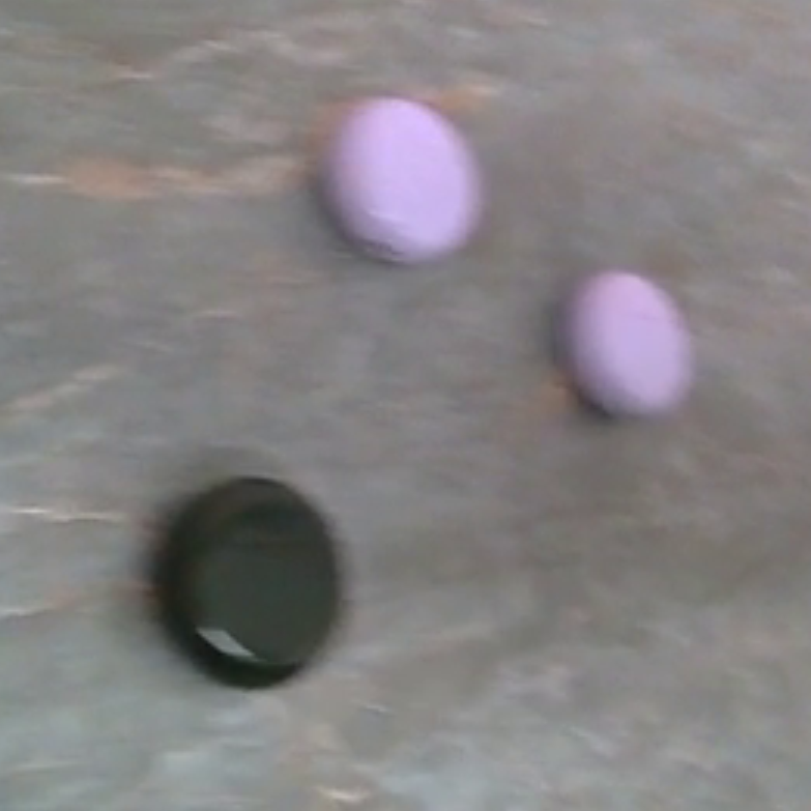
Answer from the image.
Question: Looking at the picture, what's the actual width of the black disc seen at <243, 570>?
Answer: 0.044 metres.

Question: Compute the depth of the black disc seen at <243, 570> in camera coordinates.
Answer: 0.279 metres.

